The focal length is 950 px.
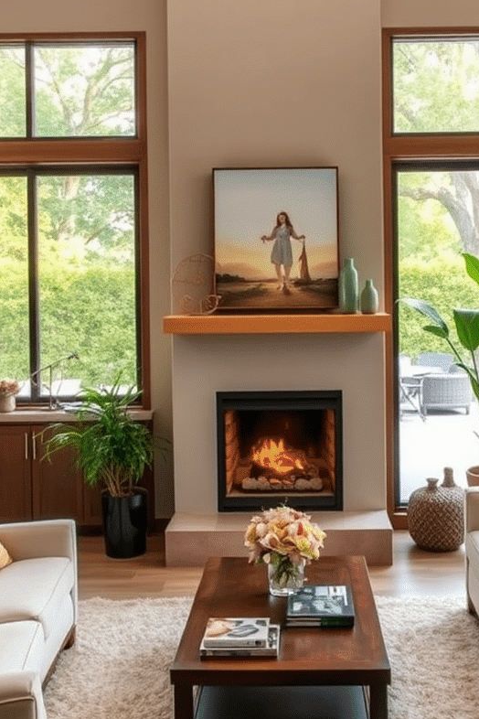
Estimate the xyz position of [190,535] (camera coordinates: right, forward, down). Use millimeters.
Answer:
(-281, 5628, 1025)

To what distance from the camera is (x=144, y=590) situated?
5242 mm

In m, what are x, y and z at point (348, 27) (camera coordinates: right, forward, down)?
(0.68, 5.80, -2.06)

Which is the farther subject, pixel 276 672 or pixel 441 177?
pixel 441 177

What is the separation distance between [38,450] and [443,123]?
11.1ft

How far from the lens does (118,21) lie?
20.6 ft

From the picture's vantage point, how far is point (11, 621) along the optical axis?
355 centimetres

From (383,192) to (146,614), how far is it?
3.05m

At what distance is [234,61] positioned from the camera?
586 cm

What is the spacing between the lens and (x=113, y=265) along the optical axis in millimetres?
6474

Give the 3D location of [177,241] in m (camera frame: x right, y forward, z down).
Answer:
(-0.38, 5.98, -0.75)

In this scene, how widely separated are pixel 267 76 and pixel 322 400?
2.04m

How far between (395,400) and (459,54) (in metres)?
2.33

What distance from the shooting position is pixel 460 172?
244 inches

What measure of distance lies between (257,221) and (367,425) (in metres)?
1.44

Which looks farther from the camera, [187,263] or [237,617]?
[187,263]

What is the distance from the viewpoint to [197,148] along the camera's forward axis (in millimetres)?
5917

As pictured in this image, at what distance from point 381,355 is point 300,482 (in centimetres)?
96

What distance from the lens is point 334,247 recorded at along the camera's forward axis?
5.88 meters

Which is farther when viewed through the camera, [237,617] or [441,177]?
[441,177]

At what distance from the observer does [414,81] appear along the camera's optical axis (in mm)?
6175
